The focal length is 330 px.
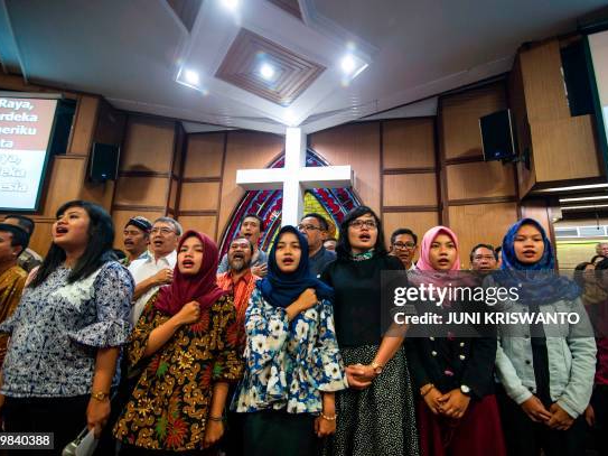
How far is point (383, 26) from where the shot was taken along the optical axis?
9.92ft

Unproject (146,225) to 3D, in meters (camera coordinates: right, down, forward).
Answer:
(-1.06, -0.02, 2.29)

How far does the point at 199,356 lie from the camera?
1262 millimetres

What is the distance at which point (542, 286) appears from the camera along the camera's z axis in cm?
136

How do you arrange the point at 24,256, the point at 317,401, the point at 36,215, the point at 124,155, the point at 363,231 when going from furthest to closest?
the point at 124,155 → the point at 36,215 → the point at 24,256 → the point at 363,231 → the point at 317,401

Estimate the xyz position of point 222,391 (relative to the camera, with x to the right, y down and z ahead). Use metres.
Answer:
(-0.30, 0.61, 1.26)

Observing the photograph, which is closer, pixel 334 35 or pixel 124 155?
pixel 334 35

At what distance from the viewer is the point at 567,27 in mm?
3066

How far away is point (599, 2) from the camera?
2.81 meters

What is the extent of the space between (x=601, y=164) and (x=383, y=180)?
7.29 feet

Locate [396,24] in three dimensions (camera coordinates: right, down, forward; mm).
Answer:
(856, -1866, 2993)

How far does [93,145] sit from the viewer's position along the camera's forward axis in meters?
4.40

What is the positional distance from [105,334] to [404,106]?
4.24 metres

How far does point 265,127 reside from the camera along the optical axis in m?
4.67

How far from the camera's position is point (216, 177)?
498cm

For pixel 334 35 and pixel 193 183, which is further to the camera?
pixel 193 183

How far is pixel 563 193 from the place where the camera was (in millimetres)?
3275

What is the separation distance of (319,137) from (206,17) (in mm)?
2189

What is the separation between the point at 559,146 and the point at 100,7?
174 inches

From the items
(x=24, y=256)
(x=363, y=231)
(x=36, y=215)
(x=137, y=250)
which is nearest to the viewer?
(x=363, y=231)

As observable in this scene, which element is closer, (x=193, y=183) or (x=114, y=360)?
(x=114, y=360)

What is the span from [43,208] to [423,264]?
4.58 meters

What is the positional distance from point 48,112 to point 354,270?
188 inches
